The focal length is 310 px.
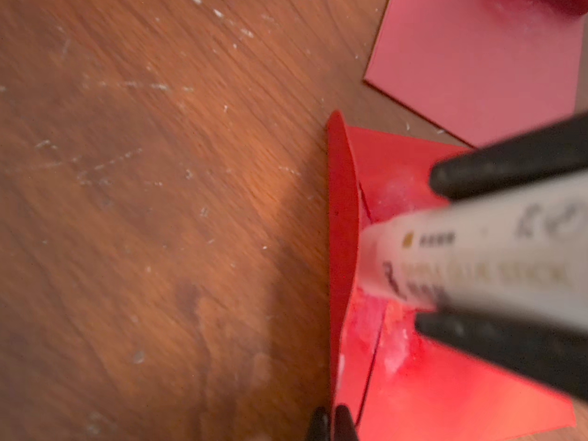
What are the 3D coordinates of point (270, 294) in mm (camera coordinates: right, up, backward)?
(-7, -22, -101)

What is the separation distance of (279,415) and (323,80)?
0.109m

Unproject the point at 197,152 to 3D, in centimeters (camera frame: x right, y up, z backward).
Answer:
(-3.0, 2.0, -10.6)

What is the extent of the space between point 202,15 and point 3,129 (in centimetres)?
6.5

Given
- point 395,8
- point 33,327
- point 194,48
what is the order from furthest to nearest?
point 395,8
point 194,48
point 33,327

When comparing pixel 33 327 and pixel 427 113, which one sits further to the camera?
pixel 427 113

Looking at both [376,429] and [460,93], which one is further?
[460,93]

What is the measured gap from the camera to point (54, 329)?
0.089 m

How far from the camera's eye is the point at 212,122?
0.108 meters

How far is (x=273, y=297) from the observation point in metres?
0.101

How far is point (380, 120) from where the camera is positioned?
123 mm

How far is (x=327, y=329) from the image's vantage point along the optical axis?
0.336 ft

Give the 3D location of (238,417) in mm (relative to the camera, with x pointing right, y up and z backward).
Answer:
(-16, -54, -92)

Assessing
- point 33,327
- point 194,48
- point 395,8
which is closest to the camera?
point 33,327

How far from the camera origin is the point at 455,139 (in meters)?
0.131

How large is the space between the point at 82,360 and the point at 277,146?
0.080m

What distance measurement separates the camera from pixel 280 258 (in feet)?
0.341

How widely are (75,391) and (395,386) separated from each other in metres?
0.093

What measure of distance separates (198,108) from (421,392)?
0.117 meters

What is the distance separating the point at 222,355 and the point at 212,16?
0.105 metres

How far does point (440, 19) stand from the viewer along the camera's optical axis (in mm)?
140

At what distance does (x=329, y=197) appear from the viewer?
0.109 meters

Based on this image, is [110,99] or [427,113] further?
[427,113]
